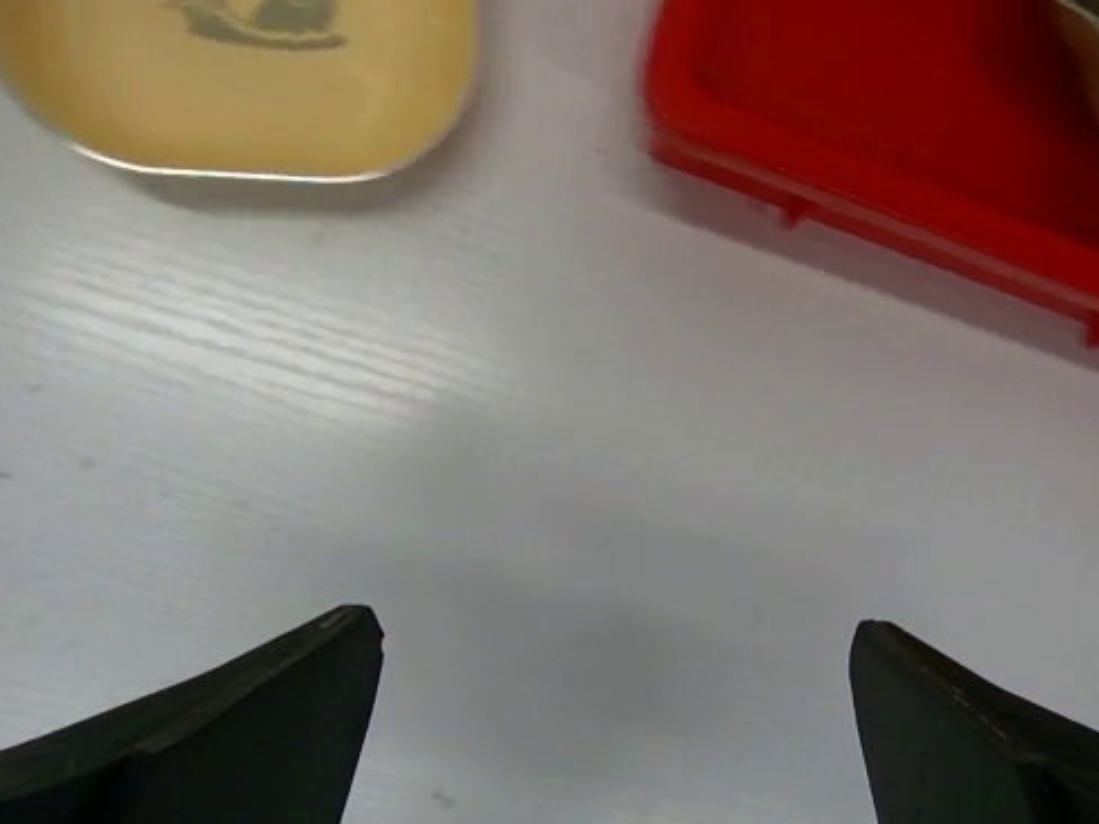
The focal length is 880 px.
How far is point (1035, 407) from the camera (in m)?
0.374
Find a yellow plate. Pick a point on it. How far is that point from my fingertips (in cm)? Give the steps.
Where the fingertips would meet: at (609, 631), depth ≈ 14.9 cm
Yellow plate: at (222, 79), depth ≈ 28.8 cm
Ahead = object depth − fingertip depth = 28.8 − 14.9 = 13.9 cm
Right of the fingertips ≈ -13.4 cm
Down from the fingertips ≈ -16.7 cm
Straight-line distance = √(ahead² + right² + down²) = √(13.9² + (-13.4)² + (-16.7)²) = 25.5 cm
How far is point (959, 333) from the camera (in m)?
0.362
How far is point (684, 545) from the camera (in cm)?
34.4
